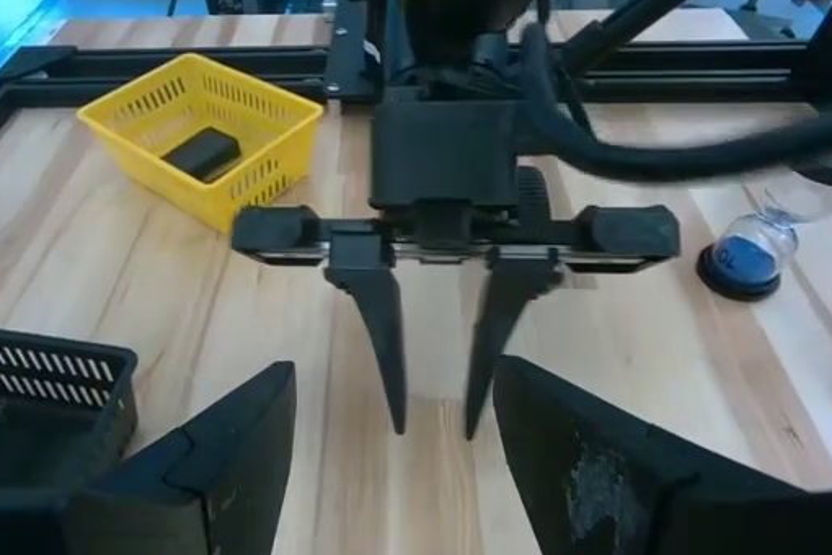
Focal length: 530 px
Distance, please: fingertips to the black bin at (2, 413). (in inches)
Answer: Something like 11.0 inches.
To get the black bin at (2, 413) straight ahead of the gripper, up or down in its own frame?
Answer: It's down in the gripper's frame.
